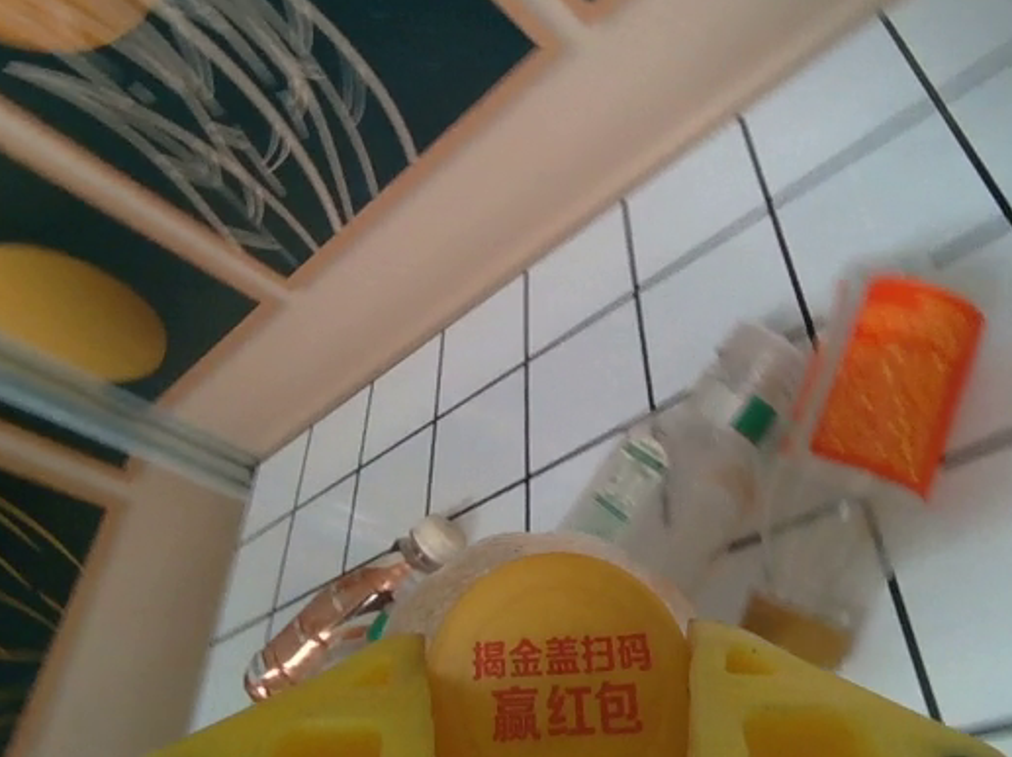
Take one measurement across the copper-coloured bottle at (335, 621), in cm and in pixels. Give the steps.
Physical span ≈ 16.5 cm
Opposite edges: (253, 699), (442, 521)
Apparent span = sqrt((442 - 253)^2 + (699 - 521)^2) = 260 px
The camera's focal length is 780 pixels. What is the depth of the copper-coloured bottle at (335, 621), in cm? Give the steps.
Depth = focal length * physical span / apparent span = 780 * 16.5 / 260 = 49.5 cm
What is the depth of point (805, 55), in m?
0.499
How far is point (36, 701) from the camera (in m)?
0.653
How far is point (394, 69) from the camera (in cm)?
53.6
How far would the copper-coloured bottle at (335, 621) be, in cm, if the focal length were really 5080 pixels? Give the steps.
Depth = focal length * physical span / apparent span = 5080 * 16.5 / 260 = 322.4 cm
